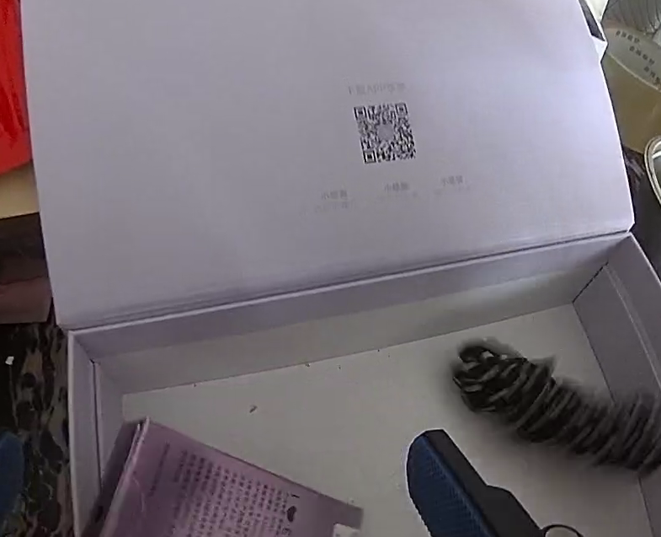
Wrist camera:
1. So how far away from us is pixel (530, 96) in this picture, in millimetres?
Around 178 millimetres.
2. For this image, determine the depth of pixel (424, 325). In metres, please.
Maybe 0.202 metres.
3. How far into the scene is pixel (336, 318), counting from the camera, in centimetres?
Looks like 17.8 centimetres.
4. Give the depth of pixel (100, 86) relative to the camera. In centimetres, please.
About 14.2 centimetres from the camera.
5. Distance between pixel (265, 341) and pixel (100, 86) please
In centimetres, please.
They're about 10.2 centimetres apart.
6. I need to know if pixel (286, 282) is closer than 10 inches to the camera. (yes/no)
yes
